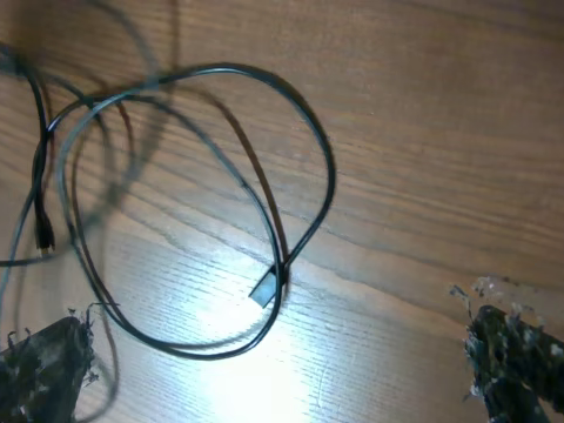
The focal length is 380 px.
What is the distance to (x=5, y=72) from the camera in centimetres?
29.6

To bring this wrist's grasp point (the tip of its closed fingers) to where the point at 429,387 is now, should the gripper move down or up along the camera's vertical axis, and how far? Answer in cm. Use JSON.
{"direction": "down", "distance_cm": 8.7}

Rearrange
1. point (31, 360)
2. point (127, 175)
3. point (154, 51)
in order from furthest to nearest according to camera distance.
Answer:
point (127, 175) → point (154, 51) → point (31, 360)

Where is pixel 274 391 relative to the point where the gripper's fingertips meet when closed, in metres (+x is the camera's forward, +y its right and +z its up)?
(0.198, -0.002, -0.104)

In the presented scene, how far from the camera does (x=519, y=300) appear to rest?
0.244 meters

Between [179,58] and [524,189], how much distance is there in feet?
0.785

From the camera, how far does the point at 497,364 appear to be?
80mm

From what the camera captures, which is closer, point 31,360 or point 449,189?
point 31,360

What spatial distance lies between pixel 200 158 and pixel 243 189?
39 millimetres

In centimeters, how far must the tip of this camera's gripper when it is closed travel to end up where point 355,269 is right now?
17.7

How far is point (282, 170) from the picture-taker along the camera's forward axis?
262 millimetres

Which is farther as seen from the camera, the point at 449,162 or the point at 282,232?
the point at 282,232

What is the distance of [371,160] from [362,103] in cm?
3.6

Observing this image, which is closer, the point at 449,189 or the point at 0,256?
the point at 449,189

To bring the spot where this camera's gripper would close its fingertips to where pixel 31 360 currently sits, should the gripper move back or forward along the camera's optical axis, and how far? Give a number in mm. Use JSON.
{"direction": "back", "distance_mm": 19}

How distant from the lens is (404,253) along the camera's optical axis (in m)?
0.254

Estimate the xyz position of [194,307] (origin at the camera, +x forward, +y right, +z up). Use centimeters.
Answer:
(29.5, -6.8, -7.4)

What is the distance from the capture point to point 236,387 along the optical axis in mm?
299

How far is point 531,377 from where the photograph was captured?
0.232ft

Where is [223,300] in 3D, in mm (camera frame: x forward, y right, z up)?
(288, -44, -67)

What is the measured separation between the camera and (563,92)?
220 millimetres

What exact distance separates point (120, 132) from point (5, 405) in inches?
9.61

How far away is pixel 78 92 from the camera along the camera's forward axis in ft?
0.934

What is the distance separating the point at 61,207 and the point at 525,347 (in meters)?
0.326

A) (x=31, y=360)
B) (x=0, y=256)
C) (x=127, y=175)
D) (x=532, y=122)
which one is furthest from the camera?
(x=0, y=256)

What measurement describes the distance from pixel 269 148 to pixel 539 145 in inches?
6.42

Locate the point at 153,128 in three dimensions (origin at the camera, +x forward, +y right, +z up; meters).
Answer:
(0.277, -0.095, 0.061)
